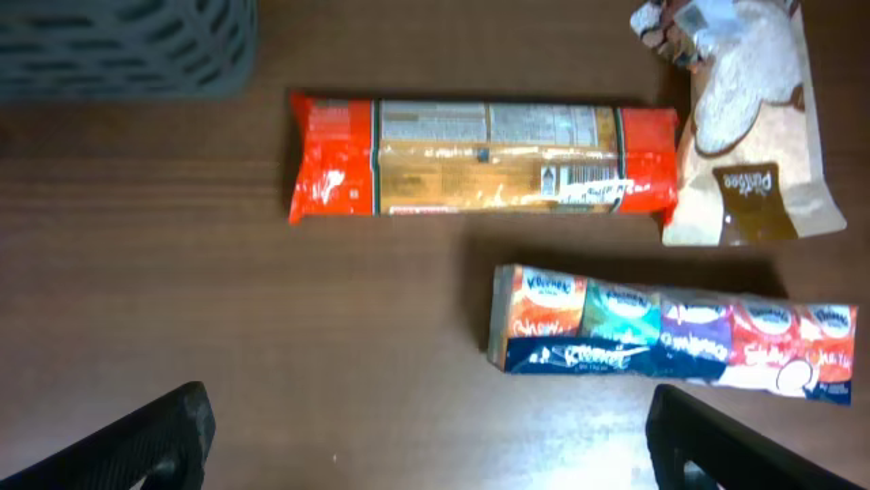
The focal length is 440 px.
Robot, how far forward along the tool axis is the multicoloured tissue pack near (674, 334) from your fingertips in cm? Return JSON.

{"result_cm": 17.3}

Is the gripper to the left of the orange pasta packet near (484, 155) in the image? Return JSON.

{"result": true}

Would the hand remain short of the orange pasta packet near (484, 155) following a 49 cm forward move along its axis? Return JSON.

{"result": false}

